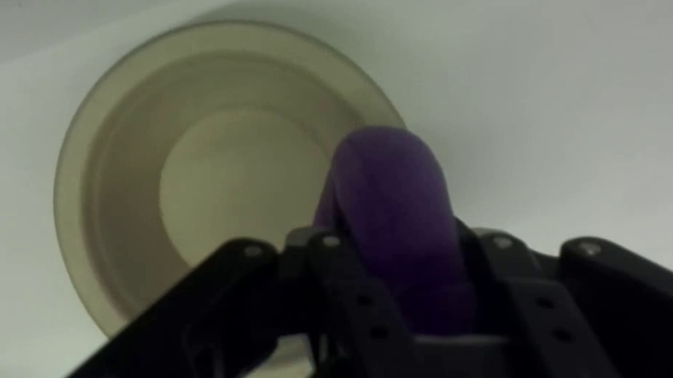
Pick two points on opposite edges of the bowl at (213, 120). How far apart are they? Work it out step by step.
Actual size ≈ 14.4 cm
Edges: (56, 227), (358, 68)
Apparent size = √((358 − 56)² + (227 − 68)²) = 341 px
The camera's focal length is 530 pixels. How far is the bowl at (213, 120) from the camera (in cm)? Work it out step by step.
Distance from the camera = focal length × actual size / apparent size = 530 × 14.4 / 341 = 22.4 cm
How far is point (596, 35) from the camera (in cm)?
22.6
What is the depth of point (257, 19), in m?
0.247
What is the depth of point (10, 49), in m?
0.269
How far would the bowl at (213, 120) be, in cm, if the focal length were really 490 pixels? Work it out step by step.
Distance from the camera = focal length × actual size / apparent size = 490 × 14.4 / 341 = 20.7 cm
